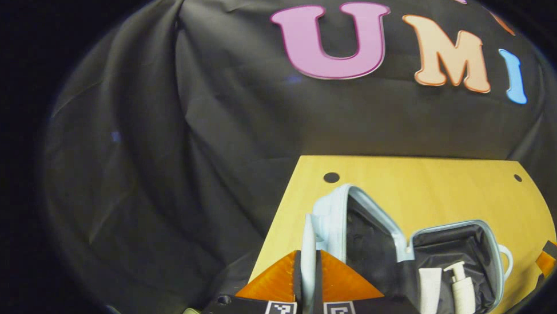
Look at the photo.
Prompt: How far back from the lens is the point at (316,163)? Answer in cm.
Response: I'd estimate 68.0 centimetres.

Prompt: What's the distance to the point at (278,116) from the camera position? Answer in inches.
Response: 24.3 inches from the camera.

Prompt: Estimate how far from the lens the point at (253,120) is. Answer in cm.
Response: Close to 65.2 centimetres.

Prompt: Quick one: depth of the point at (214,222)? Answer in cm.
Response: Approximately 76.4 centimetres.

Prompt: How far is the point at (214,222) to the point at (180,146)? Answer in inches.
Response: Roughly 16.2 inches in a straight line.

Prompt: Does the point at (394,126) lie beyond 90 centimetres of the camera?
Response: no

